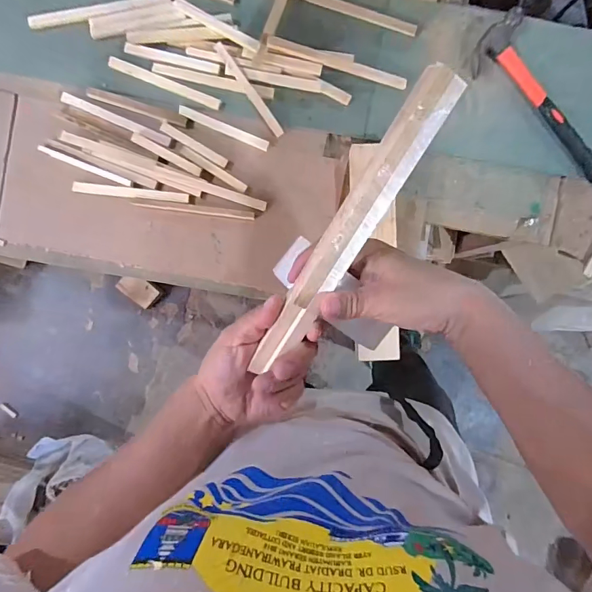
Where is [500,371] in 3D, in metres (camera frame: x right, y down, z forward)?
(0.168, 0.062, 0.333)

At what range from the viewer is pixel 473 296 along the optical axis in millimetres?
334

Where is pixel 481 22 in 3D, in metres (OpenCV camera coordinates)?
(0.276, -0.406, 0.607)

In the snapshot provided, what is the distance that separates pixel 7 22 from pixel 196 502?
708mm

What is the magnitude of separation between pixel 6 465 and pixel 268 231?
138.6 centimetres

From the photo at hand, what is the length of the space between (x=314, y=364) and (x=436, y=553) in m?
1.183

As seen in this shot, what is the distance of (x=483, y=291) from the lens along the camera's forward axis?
333 millimetres

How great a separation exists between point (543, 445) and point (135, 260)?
1.863ft

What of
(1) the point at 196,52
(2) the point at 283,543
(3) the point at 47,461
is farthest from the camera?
(3) the point at 47,461

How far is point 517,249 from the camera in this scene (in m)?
1.052

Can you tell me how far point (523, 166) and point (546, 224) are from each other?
0.318 ft

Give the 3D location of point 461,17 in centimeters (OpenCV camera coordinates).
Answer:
(24.7, -41.5, 61.0)

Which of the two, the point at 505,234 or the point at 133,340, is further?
the point at 133,340

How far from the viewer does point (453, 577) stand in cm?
21.8

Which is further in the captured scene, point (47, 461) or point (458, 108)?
point (47, 461)

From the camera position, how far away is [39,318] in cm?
147.7

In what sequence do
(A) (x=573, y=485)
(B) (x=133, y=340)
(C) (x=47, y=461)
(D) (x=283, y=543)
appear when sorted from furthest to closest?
(B) (x=133, y=340) > (C) (x=47, y=461) > (A) (x=573, y=485) > (D) (x=283, y=543)

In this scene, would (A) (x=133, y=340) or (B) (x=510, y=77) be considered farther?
(A) (x=133, y=340)

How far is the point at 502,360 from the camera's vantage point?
0.330 m

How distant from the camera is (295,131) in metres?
0.616

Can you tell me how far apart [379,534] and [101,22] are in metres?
0.718

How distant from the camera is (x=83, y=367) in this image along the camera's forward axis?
1483mm

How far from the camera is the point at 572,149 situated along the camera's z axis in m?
0.600
